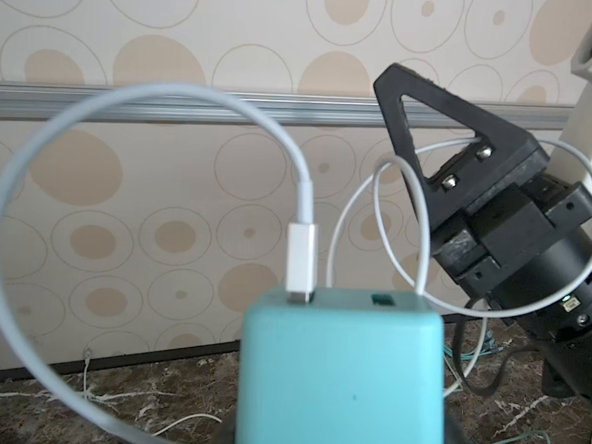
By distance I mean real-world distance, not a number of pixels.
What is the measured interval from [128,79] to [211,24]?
0.388 feet

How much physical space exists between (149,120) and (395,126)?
0.407m

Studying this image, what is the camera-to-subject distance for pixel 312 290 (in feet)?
0.265

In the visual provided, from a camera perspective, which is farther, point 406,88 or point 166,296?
point 166,296

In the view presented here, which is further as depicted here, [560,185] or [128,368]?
[128,368]

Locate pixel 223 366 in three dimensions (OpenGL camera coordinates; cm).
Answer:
(-12.0, -23.1, -69.1)

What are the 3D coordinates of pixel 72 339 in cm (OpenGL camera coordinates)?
(-36.3, -18.1, -68.9)

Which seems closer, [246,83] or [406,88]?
[406,88]

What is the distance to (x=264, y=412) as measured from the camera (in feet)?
0.245

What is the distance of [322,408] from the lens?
0.073 metres

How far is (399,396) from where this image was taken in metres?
0.072

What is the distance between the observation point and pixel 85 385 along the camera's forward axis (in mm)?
653

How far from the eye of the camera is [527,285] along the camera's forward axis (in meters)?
0.184

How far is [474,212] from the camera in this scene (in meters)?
0.185

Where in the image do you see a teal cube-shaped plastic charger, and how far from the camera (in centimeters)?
(337,396), 7.3 centimeters

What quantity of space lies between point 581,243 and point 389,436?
0.165 m

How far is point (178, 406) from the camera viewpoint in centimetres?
63.1

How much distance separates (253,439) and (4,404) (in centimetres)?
72.2

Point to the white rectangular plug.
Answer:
[300, 258]
